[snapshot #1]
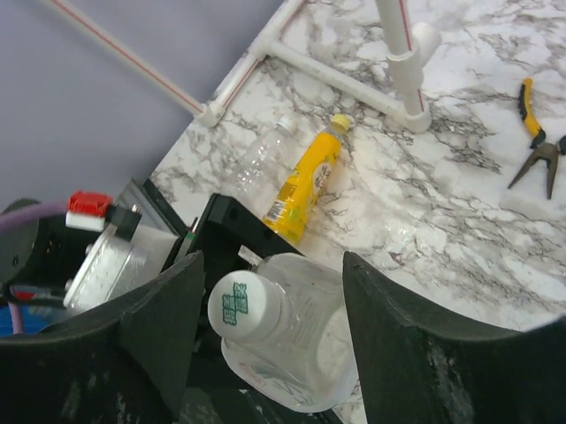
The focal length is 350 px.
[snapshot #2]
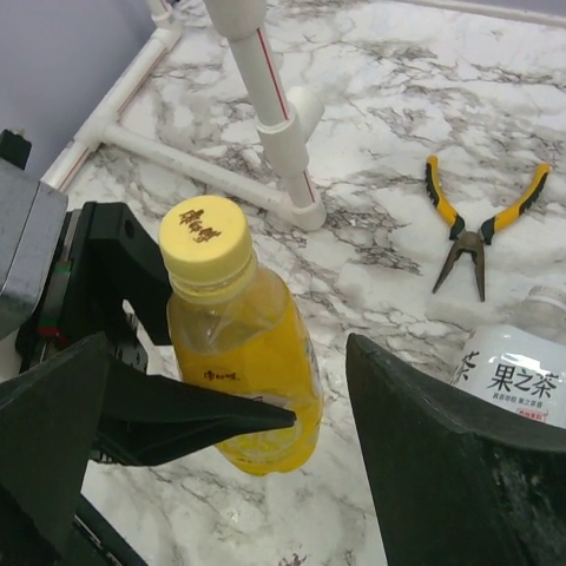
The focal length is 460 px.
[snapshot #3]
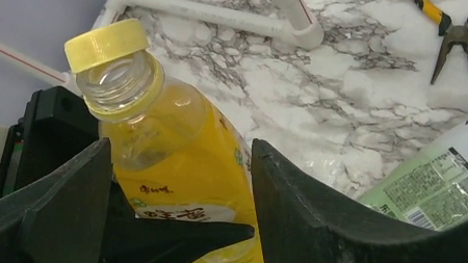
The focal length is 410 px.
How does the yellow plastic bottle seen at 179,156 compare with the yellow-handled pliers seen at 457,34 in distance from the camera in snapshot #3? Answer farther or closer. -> closer
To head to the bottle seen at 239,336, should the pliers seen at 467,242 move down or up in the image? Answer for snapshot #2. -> down
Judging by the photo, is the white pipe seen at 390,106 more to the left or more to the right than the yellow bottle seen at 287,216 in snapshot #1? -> right
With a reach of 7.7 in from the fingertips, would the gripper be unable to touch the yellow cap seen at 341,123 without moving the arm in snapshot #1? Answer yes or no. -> yes
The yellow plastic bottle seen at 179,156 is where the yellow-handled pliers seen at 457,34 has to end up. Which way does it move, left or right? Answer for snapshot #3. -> left
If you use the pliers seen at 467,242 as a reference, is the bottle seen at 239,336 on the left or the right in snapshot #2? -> left
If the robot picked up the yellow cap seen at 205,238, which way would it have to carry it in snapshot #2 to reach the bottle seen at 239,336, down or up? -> down
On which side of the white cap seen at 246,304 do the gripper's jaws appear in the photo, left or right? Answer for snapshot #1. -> right
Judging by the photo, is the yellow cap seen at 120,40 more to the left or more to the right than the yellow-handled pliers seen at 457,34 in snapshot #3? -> left
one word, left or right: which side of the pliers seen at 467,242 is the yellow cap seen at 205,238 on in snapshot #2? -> left
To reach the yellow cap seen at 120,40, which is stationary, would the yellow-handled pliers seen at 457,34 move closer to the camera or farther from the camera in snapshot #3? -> closer
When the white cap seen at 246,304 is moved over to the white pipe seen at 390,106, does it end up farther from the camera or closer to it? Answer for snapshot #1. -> farther
